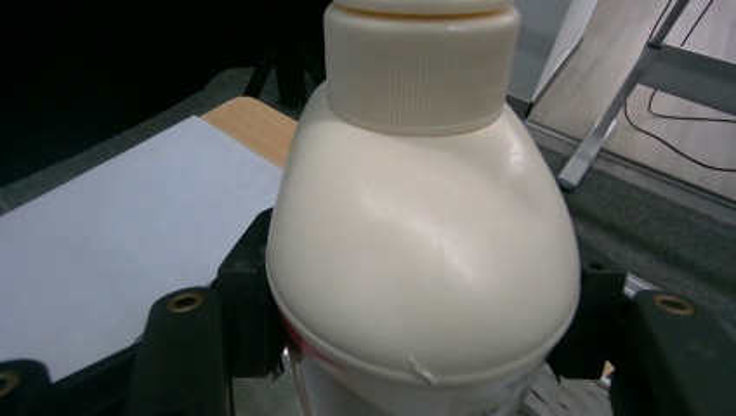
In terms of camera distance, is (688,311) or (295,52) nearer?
(688,311)

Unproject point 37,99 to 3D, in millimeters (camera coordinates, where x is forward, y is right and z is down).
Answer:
(1123, -989, -324)

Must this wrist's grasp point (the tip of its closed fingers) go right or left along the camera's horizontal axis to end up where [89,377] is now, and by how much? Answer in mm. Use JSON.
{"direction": "left", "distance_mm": 55}

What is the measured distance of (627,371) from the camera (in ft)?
0.223

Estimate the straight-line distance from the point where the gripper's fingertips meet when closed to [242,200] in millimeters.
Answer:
300

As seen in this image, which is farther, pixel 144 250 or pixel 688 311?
pixel 144 250

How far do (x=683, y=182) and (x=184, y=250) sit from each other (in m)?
1.632

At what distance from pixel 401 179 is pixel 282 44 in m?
1.488

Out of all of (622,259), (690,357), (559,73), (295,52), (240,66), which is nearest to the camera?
(690,357)

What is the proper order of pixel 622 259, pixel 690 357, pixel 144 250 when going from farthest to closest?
pixel 622 259 → pixel 144 250 → pixel 690 357

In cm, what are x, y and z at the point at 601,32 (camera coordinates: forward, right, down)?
(207.4, 129.8, -97.4)

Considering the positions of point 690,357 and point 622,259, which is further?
point 622,259

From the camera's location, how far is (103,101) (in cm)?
126.5

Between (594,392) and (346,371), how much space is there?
21.9 centimetres

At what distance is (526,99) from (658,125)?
0.562 m

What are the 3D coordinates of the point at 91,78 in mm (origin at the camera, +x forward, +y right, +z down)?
(1206, -890, -415)

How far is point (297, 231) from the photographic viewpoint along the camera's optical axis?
0.066 meters

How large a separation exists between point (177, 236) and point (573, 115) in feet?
5.460

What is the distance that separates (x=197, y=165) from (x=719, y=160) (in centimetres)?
182.1

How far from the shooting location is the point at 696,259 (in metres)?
1.124

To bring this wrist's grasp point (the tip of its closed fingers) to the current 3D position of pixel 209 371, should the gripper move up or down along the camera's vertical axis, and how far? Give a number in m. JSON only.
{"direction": "down", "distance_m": 0.017}

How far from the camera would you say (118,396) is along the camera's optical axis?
65 millimetres

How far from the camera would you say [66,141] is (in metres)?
1.239

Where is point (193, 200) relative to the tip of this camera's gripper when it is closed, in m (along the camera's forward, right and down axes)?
(0.265, -0.183, -0.014)

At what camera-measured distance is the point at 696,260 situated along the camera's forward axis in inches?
44.15

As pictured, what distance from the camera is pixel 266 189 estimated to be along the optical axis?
39.1cm

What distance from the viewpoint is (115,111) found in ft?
4.303
